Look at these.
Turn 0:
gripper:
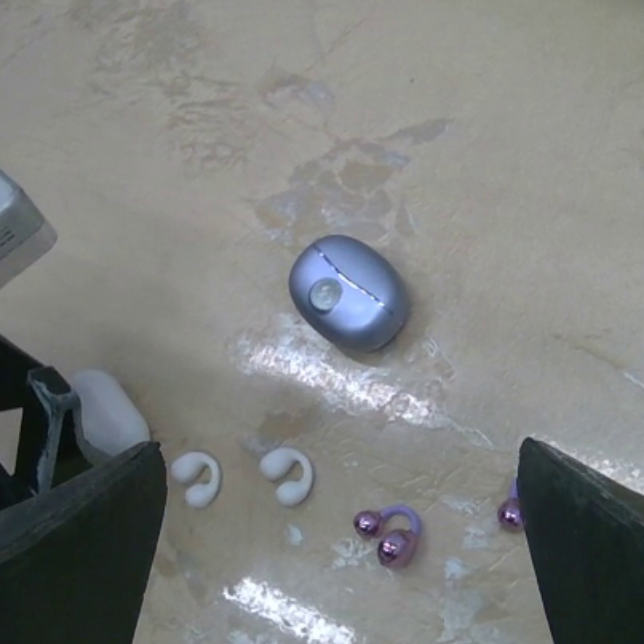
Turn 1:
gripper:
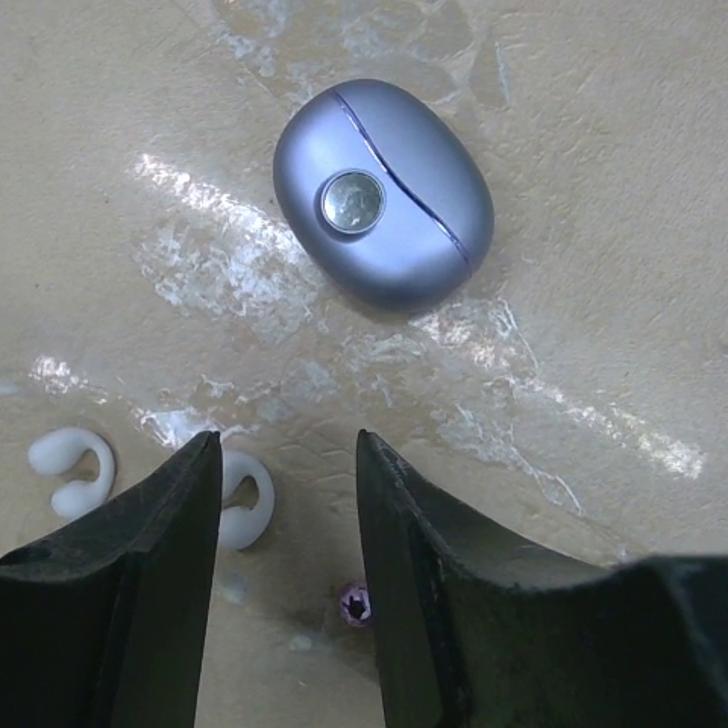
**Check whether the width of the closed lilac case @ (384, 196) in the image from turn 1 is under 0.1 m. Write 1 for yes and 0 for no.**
1

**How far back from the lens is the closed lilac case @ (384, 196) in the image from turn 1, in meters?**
0.146 m

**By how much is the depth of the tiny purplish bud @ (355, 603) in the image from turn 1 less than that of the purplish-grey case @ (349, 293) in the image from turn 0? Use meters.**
0.125 m

